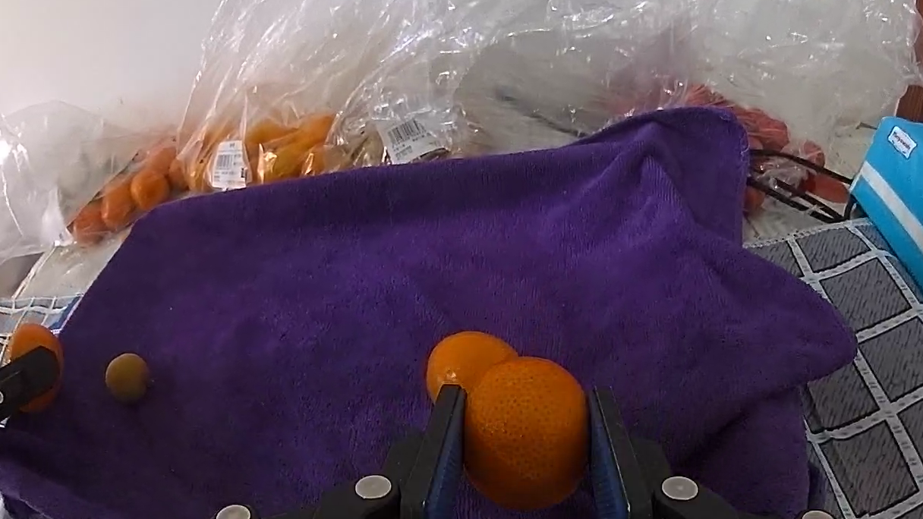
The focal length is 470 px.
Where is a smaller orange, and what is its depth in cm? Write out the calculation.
Pixel: (461, 358)
Endpoints: (426, 387), (494, 337)
Apparent span = sqrt((494 - 426)**2 + (387 - 337)**2) = 84 px
Real span ~ 2.8 cm
Distance from the camera = focal length * real span / apparent span = 470 * 2.8 / 84 = 15.7 cm
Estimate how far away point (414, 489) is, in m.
0.077
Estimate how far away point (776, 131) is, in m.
0.255
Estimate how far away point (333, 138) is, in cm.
26.2
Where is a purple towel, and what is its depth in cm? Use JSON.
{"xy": [288, 313], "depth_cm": 20.7}
